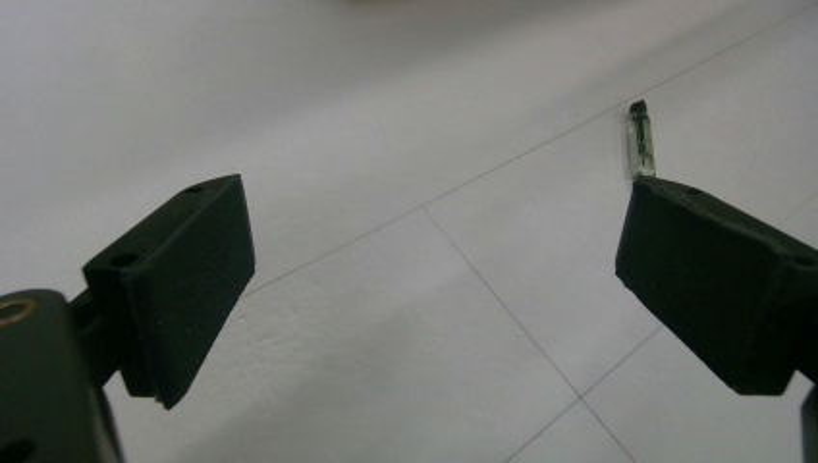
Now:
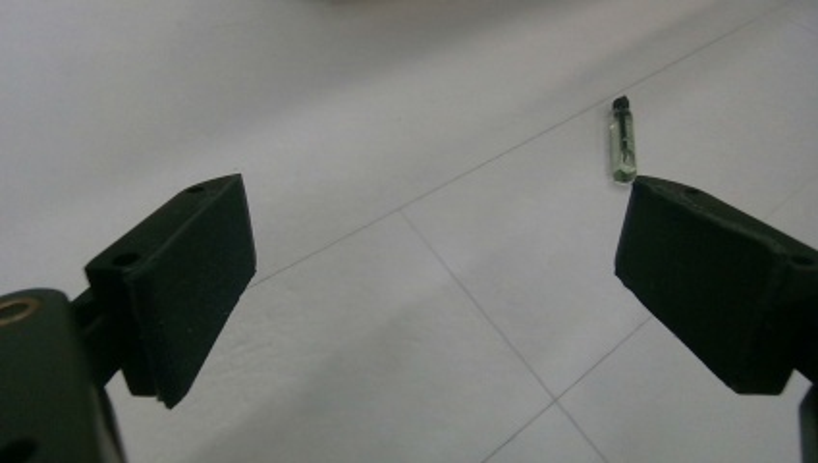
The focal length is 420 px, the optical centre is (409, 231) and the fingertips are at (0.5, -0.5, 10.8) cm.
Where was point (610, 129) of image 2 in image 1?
[628, 133]
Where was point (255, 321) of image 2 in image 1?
[281, 314]
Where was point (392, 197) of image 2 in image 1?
[414, 195]
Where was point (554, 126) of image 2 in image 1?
[573, 128]
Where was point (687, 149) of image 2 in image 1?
[704, 154]
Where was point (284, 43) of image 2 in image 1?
[300, 41]
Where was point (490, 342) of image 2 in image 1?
[515, 339]
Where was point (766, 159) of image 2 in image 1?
[781, 165]
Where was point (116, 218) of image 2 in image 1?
[122, 216]
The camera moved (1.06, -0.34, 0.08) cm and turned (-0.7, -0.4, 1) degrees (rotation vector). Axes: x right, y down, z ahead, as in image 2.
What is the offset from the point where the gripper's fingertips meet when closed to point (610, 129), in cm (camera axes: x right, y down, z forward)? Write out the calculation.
In image 1: (628, 133)
Lens distortion: small
Without the rotation = (628, 133) rotated by (0.7, 0.4, -1) degrees = (631, 123)
Shift in x = 631 - 610 = 21 px
Pixels from centre = 631 - 409 = 222 px
Depth = (focal length * move right - pixels from centre * move ahead) / shift = (420 * 1.06 - 222 * 0.08) / 21 = (445.2 - 17.76) / 21 = 427.44 / 21 = 20.4 cm
Right of the camera = (x - centre x) * depth / focal length = (610 - 409) * 20.4 / 420 = 9.8 cm
Down from the camera = (y - centre y) * depth / focal length = (129 - 231) * 20.4 / 420 = -5.0 cm
Offset = (right, down, depth) - fingertips = (9.8, -5.0, 20.4) - (0.5, -0.5, 10.8) = (9.3, -4.5, 9.6) cm
Would the fingertips close on that exact spot? no
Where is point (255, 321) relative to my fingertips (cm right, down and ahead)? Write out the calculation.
In image 1: (281, 314)
Lens distortion: small
Without the rotation = (281, 314) rotated by (0.7, 0.4, -1) degrees = (286, 311)
Shift in x = 286 - 255 = 31 px
Pixels from centre = 286 - 409 = -123 px
Depth = (focal length * move right - pixels from centre * move ahead) / shift = (420 * 1.06 - (-123) * 0.08) / 31 = (445.2 - (-9.84)) / 31 = 455.04 / 31 = 14.7 cm
Right of the camera = (x - centre x) * depth / focal length = (255 - 409) * 14.7 / 420 = -5.4 cm
Down from the camera = (y - centre y) * depth / focal length = (321 - 231) * 14.7 / 420 = 3.1 cm
Offset = (right, down, depth) - fingertips = (-5.4, 3.1, 14.7) - (0.5, -0.5, 10.8) = (-5.9, 3.6, 3.9) cm
Would the fingertips close on that exact spot? no
